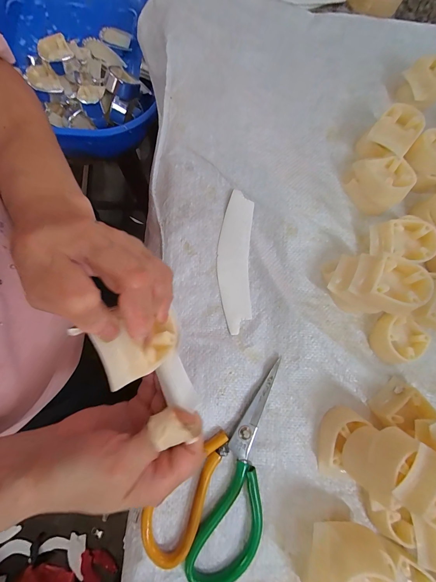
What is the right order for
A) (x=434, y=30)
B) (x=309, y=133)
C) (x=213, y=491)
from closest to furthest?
(x=213, y=491) < (x=309, y=133) < (x=434, y=30)

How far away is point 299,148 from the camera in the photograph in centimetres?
31.5

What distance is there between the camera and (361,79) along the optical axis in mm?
356

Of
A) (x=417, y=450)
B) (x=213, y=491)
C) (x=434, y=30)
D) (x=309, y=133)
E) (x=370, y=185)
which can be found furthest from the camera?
(x=434, y=30)

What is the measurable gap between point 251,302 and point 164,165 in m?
0.18

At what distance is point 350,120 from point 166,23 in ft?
0.82

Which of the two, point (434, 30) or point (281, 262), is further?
point (434, 30)

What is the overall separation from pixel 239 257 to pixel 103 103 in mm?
399

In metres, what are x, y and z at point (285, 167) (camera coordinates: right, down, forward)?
(0.077, -0.141, 0.297)

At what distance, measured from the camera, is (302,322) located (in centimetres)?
26.8

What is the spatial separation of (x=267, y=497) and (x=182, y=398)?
149mm

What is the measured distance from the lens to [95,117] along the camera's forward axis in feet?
1.48

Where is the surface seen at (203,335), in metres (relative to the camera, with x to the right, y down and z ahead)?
(-0.015, 0.044, 0.258)

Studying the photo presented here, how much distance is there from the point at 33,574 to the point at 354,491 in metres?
1.04

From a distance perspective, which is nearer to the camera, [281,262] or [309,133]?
[281,262]

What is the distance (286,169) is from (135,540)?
1.294ft

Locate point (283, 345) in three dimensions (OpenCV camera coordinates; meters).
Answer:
(0.068, 0.056, 0.267)

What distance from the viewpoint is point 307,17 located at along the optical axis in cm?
35.4

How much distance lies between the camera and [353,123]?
0.33 m

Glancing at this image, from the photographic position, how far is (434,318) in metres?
0.26

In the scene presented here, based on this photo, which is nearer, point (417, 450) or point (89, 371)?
point (417, 450)

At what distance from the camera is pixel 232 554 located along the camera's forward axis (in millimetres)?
227

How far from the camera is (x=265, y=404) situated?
0.25 metres
